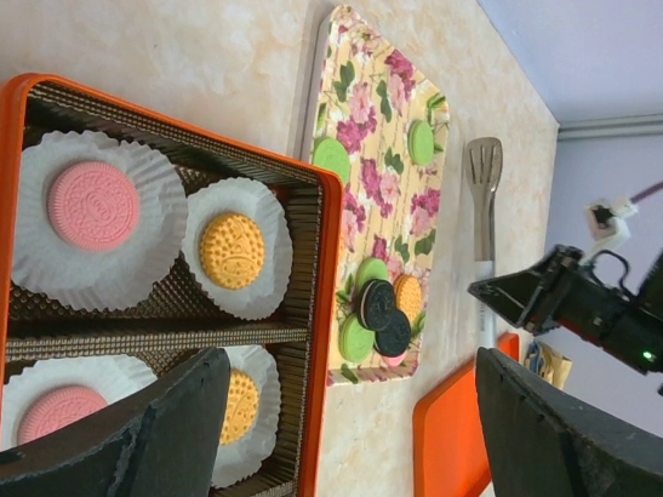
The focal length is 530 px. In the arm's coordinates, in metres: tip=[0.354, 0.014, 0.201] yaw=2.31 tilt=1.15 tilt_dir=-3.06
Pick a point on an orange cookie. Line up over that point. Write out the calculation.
Orange cookie: at (230, 250)
Where the gripper would land: (63, 318)
Gap right in the picture: about 0.102 m
Gap up in the picture: about 0.034 m
Picture right, in the arm's axes = (cos(yaw), sin(yaw)) = (cos(2.31), sin(2.31)) = (-0.674, 0.739)
Picture up, in the arm's axes = (-sin(yaw), cos(yaw)) = (-0.739, -0.674)
Move = gap right * picture right + gap up * picture up = 0.102 * (-0.674, 0.739) + 0.034 * (-0.739, -0.674) = (-0.094, 0.052) m
Target = tip + move = (0.354, 0.014) + (-0.094, 0.052) = (0.260, 0.066) m
Length of the move = sqrt((-0.094)^2 + 0.052^2) = 0.107 m
Already lined up (within 0.02 m)? 0.107 >= 0.02, so no
